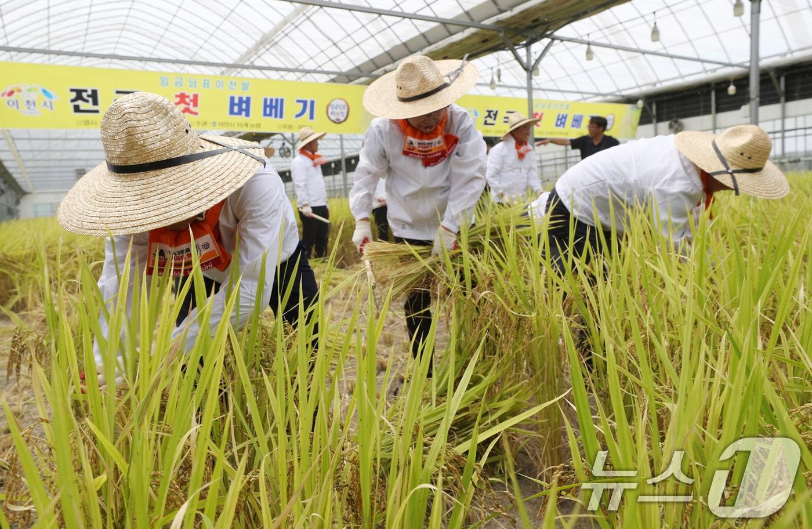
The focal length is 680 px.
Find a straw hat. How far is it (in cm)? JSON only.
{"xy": [154, 170], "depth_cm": 131.9}
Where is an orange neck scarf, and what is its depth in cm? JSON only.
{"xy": [181, 246], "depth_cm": 144.1}
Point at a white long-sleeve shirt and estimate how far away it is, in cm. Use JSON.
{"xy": [256, 247], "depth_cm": 147.0}
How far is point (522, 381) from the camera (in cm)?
150.1
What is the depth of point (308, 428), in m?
0.918
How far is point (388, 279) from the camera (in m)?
1.877
